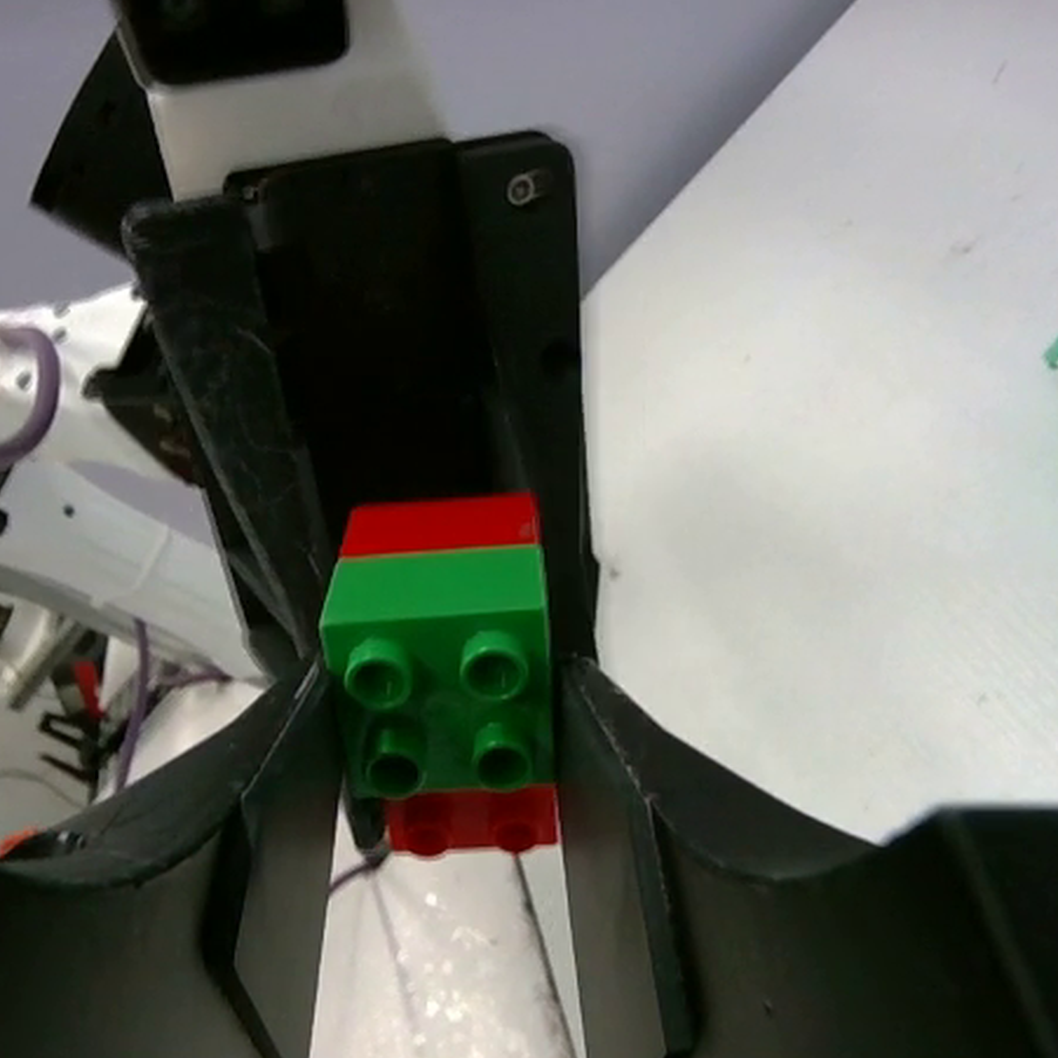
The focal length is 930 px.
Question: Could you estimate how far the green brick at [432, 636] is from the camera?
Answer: 12.8 centimetres

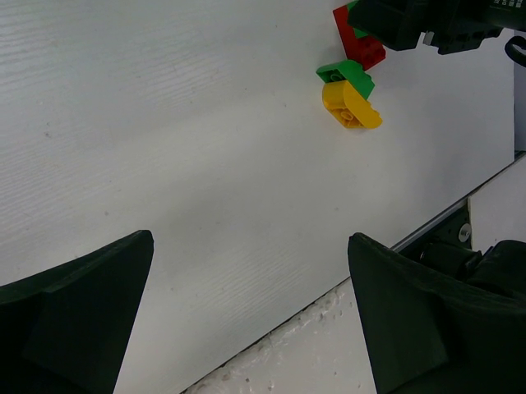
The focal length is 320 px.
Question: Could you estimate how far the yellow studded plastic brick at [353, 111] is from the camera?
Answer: 30.4 centimetres

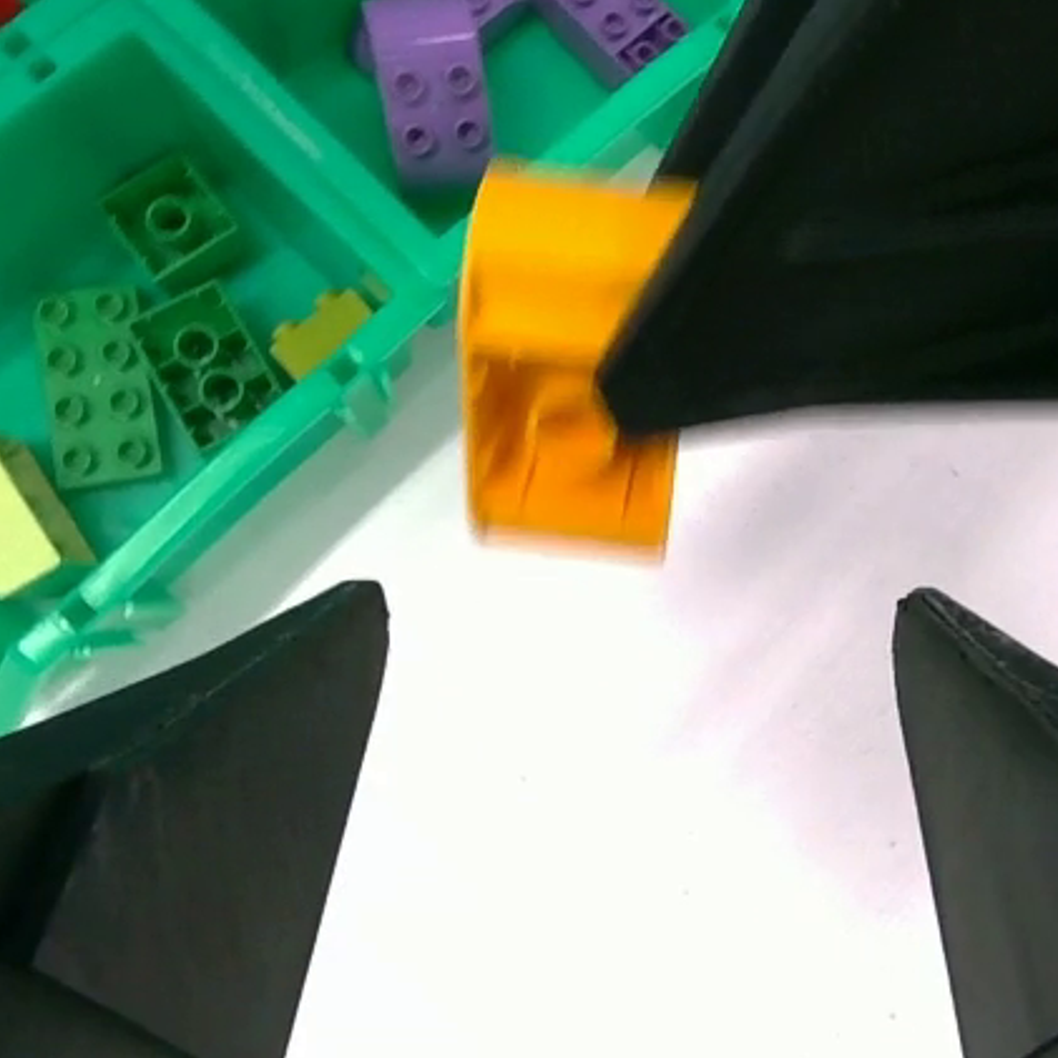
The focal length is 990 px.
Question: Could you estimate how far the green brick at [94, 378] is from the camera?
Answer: 30.8 centimetres

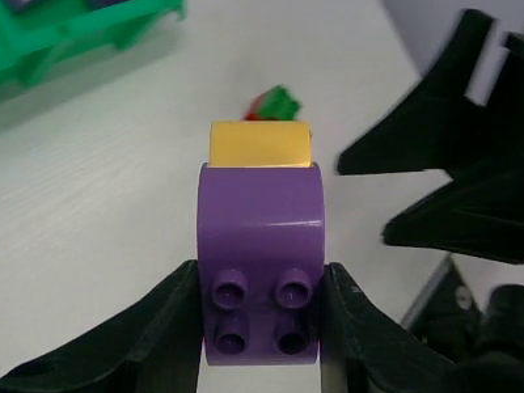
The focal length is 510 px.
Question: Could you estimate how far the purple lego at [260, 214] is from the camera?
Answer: 12.5 centimetres

